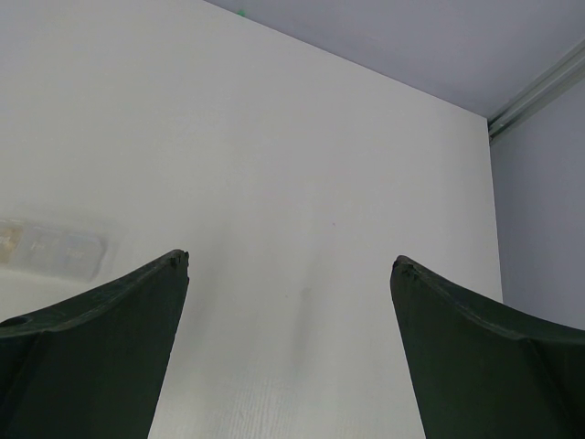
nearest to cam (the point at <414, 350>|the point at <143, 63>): point at <414, 350>
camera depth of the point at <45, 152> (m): 0.350
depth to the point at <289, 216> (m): 0.406
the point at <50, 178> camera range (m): 0.342
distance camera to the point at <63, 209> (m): 0.334
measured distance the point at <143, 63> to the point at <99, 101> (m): 0.077
